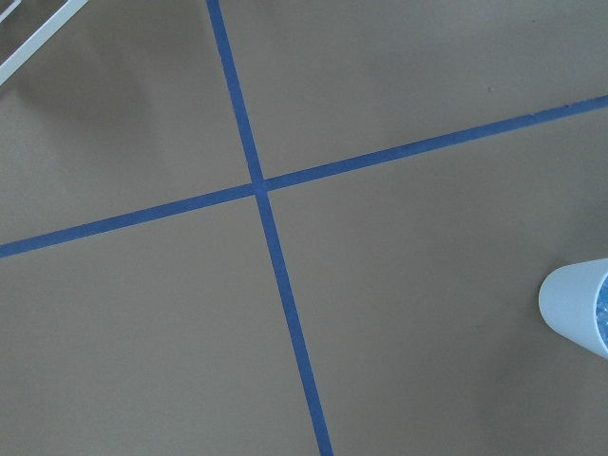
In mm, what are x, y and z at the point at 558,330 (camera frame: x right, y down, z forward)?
(193, 76, 335)

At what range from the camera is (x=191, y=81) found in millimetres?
359

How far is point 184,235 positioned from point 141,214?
0.038 m

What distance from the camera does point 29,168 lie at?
35.1cm

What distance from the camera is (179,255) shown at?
0.351 m

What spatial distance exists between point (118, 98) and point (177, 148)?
63 mm

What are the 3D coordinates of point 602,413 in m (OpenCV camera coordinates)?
(0.241, 0.148, 0.354)

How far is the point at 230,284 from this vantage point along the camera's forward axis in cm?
35.1

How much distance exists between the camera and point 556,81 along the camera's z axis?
36.8 cm

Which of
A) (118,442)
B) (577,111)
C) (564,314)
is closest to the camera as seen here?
(564,314)

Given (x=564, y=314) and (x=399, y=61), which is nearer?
(x=564, y=314)

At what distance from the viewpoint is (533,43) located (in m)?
0.369

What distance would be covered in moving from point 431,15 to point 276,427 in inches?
14.07

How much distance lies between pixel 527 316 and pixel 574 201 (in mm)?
102

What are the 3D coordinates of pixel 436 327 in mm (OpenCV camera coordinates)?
(106, 77, 354)

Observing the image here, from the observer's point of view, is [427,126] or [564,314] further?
[427,126]

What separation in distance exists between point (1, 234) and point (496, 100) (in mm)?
414

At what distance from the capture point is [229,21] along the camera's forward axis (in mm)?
363

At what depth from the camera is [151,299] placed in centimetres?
34.8

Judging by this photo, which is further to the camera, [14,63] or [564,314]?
[14,63]

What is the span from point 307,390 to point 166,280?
5.55 inches

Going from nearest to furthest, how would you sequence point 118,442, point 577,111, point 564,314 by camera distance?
point 564,314 < point 118,442 < point 577,111

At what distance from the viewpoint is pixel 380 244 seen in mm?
356
